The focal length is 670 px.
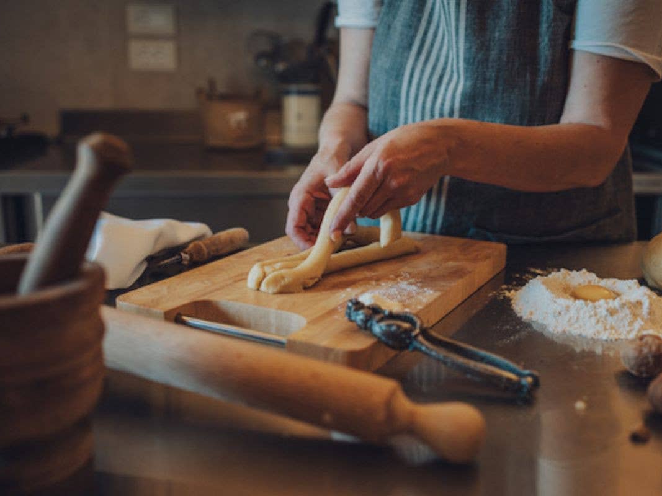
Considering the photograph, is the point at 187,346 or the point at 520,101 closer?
the point at 187,346

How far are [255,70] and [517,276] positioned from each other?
6.71 ft

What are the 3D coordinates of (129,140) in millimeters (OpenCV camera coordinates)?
(-855, -457, 2863)

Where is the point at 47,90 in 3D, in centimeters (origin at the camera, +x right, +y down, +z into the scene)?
(-119, -66, 285)

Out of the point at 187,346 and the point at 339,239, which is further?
the point at 339,239

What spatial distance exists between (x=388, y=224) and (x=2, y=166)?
1630 mm

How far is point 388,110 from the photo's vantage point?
1478 millimetres

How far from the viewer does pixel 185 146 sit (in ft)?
9.03

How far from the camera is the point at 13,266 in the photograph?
0.55m

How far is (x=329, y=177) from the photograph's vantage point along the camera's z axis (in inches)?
43.6

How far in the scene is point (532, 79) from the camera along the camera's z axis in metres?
1.30

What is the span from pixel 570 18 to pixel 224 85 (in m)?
1.90

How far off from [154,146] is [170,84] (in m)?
0.31

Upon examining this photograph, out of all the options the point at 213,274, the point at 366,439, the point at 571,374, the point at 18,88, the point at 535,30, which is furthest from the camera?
the point at 18,88

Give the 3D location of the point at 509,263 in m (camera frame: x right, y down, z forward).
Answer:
(0.33, 0.03, 1.22)

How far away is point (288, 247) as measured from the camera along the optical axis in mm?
1223

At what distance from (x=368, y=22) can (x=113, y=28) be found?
5.48ft

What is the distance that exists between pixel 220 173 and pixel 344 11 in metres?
0.78

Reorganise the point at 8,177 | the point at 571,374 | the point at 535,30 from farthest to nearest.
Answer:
the point at 8,177 > the point at 535,30 > the point at 571,374

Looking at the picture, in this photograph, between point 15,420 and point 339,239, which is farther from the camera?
point 339,239

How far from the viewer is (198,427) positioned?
60 cm

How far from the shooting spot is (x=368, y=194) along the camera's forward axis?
1.02 m

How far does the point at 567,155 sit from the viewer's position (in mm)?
1174
